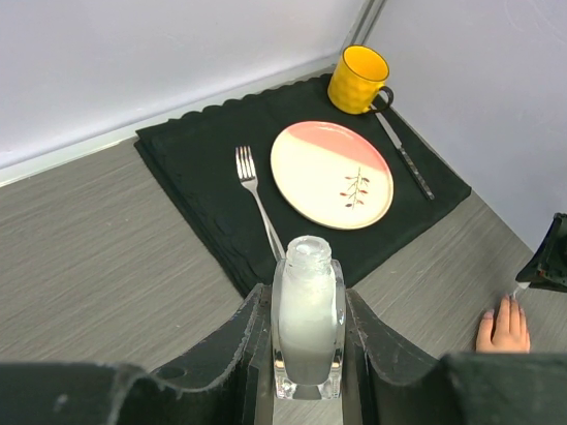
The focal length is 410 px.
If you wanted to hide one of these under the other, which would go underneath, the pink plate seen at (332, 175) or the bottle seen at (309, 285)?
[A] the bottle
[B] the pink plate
[A] the bottle
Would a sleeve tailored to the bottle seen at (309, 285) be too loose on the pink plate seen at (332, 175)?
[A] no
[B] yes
[A] no
